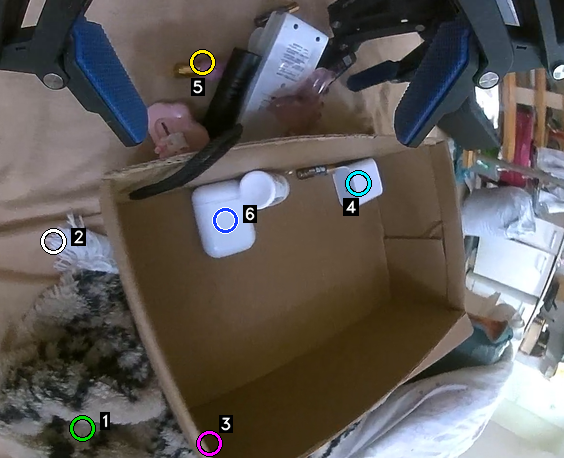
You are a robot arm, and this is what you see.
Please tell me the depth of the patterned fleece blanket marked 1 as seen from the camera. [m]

0.143 m.

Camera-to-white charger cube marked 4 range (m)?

0.279 m.

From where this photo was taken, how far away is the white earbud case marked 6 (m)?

0.210 m.

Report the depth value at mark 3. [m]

0.163 m.

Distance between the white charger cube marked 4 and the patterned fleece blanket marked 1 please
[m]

0.319 m.

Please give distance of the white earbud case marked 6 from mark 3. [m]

0.163 m.

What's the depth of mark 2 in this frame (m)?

0.151 m.

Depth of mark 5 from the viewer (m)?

0.178 m.

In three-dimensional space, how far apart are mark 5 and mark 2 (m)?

0.158 m.

